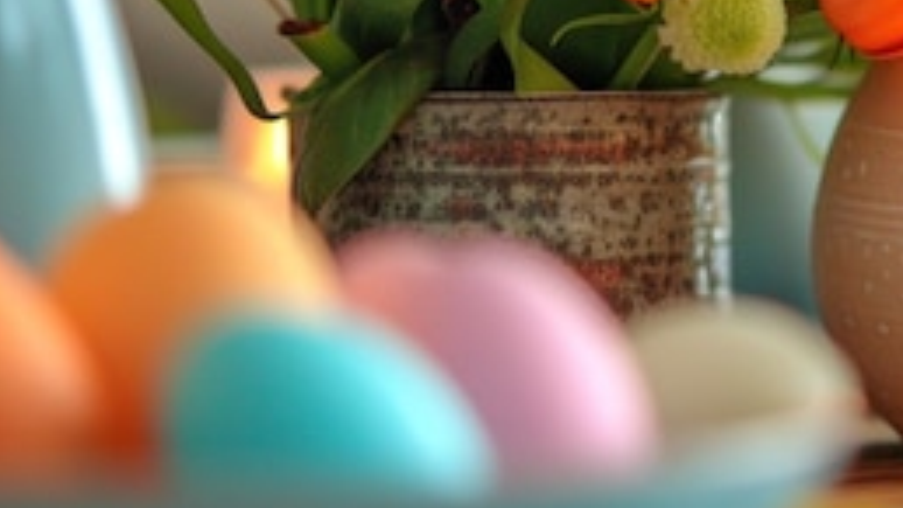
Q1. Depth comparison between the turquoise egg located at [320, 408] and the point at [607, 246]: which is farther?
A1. the point at [607, 246]

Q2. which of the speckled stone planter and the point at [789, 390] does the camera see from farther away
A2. the speckled stone planter

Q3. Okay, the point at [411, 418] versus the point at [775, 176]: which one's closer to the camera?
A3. the point at [411, 418]

